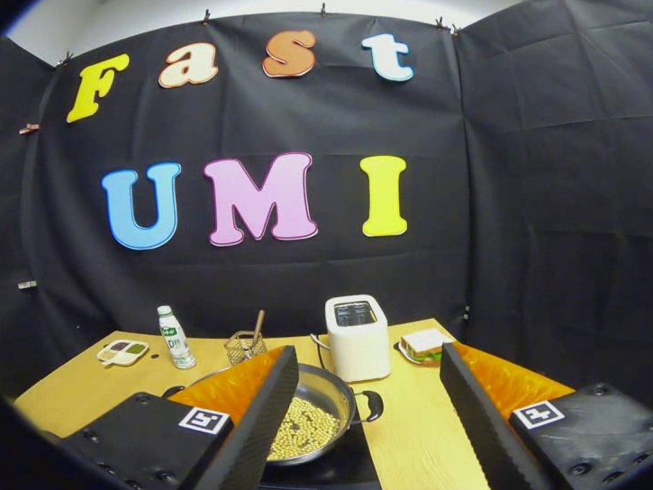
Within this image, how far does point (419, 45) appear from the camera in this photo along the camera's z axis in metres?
0.981

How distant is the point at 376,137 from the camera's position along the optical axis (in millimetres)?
986

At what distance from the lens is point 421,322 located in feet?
2.779

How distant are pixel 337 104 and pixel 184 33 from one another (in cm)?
80.7

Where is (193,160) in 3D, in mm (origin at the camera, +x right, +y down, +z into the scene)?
(-472, -315, 893)

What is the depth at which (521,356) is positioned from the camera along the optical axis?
0.828 meters

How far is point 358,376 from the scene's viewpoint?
1.838 ft

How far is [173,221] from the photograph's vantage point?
90.4cm

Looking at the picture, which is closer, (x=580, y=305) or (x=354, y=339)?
(x=354, y=339)

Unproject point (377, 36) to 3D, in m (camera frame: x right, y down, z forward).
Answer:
(0.191, -1.034, 0.946)

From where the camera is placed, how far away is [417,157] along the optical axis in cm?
101.6

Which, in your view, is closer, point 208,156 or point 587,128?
point 587,128

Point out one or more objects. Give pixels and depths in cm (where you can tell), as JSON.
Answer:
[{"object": "white toaster", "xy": [357, 337], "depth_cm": 54.7}, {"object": "side handle", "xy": [371, 405]}, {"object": "sandwich", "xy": [425, 344], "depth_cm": 61.2}, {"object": "pot", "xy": [314, 421], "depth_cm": 39.8}]

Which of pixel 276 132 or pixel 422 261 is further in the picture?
pixel 422 261

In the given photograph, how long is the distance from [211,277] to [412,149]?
0.915 m

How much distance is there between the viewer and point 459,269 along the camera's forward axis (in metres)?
1.088

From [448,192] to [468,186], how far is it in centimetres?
10.9

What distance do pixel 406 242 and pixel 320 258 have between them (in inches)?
12.78
